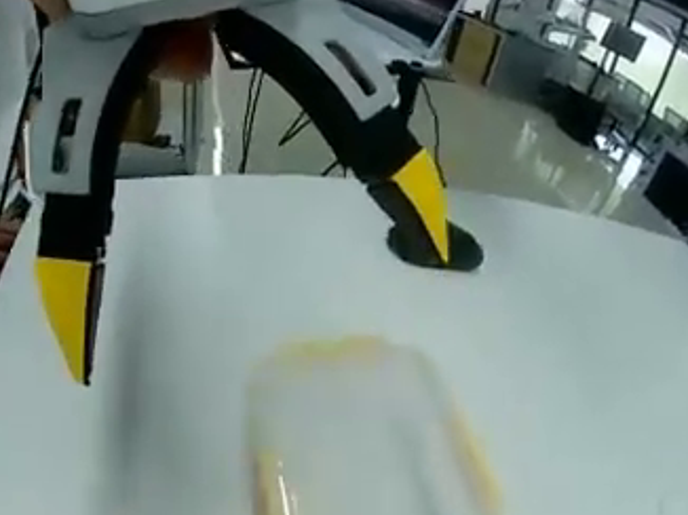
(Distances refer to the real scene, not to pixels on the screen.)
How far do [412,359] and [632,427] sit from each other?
0.244 meters

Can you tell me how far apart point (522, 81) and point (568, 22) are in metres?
0.995

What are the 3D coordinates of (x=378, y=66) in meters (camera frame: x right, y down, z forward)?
(0.016, -0.079, 0.170)

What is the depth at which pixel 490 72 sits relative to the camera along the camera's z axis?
176.12 inches

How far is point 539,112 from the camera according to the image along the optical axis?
462.4cm

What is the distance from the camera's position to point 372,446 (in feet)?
0.919

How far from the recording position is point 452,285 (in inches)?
17.08

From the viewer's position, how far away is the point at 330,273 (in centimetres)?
40.6

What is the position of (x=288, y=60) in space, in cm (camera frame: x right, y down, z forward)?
(-1.9, -7.8, 16.1)

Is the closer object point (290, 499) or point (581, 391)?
point (290, 499)

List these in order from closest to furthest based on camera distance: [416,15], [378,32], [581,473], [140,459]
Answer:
[140,459] < [581,473] < [416,15] < [378,32]

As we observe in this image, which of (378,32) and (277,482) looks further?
(378,32)

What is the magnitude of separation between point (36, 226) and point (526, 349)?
50.2 cm

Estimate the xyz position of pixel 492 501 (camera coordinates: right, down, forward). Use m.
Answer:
(0.110, 0.163, 0.265)

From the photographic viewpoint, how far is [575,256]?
55.8 cm

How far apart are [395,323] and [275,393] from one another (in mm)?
127

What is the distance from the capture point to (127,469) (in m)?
0.226

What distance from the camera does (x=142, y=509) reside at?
0.209 m

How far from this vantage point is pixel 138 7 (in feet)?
0.385

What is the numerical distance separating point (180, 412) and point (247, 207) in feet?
0.817

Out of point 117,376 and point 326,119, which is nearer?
point 326,119

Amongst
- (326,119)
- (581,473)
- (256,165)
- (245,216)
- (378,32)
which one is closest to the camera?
(326,119)

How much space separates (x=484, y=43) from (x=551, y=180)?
7.487 ft
